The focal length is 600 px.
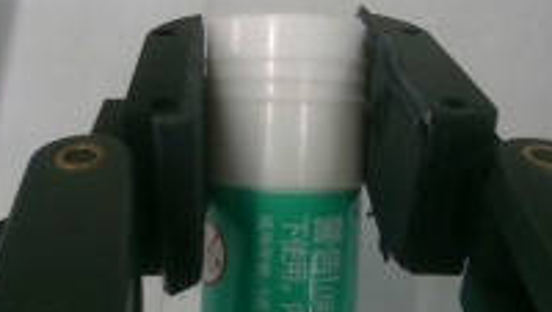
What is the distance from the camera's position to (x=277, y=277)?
0.089 meters

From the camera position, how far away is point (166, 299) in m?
0.157

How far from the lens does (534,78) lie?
15.7cm

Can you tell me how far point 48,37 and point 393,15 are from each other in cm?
10.1

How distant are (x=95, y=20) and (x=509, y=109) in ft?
0.389

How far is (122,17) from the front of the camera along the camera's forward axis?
0.174 m

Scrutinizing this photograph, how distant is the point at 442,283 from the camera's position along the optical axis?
0.150 meters

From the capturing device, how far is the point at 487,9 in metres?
0.162

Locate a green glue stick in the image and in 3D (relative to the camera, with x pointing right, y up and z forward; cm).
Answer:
(280, 260), at (0.0, -1.5, 8.9)

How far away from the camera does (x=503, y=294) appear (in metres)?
0.078

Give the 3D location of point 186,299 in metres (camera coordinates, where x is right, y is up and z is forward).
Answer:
(-0.024, -0.037, 0.157)

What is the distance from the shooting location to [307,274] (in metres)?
0.089

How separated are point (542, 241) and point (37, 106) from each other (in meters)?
0.147

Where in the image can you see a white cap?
(277, 75)

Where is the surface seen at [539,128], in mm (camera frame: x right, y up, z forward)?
(66, 7, 155)
